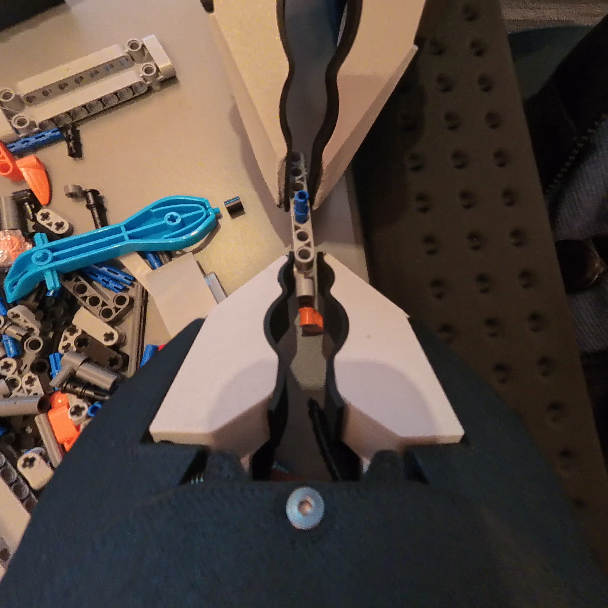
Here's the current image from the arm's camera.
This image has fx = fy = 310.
Query: What is the distance between the camera and pixel <284, 252> (centimetres)?
Result: 16.3 centimetres
Query: Work out how much farther the black studded strip seen at <460, 199> lies from the camera than the blue pin seen at <300, 205> does. (in centimetres)
Result: 3.4 centimetres
Query: The grey holed beam seen at <302, 236> is how far from the camera (centimetres)?
Result: 12.7 centimetres
Query: Report the depth value at the small black bush seen at <234, 207>. (in centimetres)
Result: 15.6 centimetres
